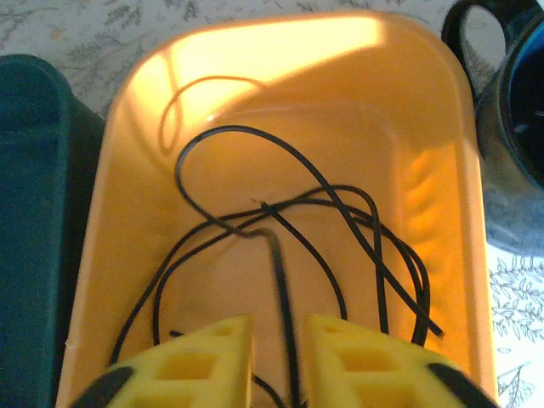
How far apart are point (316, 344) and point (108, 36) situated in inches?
11.37

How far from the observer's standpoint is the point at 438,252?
5.80 inches

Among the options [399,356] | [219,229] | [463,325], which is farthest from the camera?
[219,229]

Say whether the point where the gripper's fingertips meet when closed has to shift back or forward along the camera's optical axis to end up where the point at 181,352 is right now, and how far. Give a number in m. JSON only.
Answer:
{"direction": "back", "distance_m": 0.022}

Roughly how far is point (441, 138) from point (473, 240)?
4.9 cm

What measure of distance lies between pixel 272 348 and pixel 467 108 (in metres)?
0.149

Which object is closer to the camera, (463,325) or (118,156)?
(463,325)

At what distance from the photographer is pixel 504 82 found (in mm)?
110

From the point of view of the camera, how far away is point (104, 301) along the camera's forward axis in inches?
6.01

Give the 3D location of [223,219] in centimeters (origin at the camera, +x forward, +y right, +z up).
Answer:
(20.4, -3.1, -1.0)

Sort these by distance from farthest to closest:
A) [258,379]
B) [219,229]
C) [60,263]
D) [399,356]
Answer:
[219,229] → [258,379] → [60,263] → [399,356]

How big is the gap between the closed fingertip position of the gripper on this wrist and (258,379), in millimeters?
103

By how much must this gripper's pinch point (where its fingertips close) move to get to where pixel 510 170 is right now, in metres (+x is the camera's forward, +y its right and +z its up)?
(0.016, 0.078, 0.047)

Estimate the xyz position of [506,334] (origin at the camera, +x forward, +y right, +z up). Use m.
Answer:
(0.164, 0.116, -0.065)

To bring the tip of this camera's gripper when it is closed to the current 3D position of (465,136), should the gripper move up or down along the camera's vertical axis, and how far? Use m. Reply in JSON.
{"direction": "up", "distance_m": 0.061}

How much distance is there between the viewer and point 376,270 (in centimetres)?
17.8

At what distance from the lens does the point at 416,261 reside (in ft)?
0.548

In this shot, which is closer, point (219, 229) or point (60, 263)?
point (60, 263)

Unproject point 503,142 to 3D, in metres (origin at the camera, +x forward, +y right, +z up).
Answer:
(0.109, 0.076, 0.020)

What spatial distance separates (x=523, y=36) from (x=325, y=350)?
12.2 centimetres

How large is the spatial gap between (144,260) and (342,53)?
14.9 cm

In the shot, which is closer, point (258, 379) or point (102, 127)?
point (258, 379)

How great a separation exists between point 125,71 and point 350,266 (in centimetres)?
21.8

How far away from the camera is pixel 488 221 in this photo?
14.4 cm

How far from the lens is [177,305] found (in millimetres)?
195

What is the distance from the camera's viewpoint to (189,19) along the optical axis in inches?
9.86

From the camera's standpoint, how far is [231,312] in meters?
0.189
